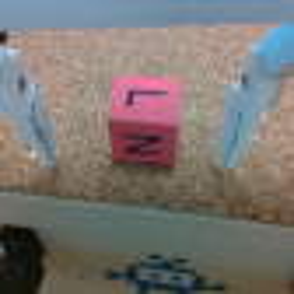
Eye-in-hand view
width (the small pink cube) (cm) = 3.3
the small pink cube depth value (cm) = 18.2
